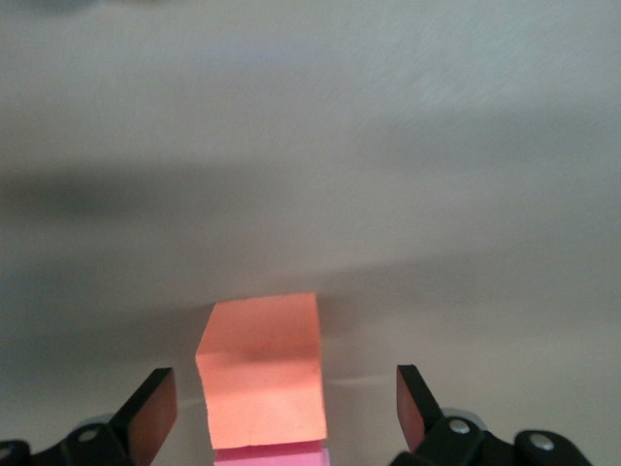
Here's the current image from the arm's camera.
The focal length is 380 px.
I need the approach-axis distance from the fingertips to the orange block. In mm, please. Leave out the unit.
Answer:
22
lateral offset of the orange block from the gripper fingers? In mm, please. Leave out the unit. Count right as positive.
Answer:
-15
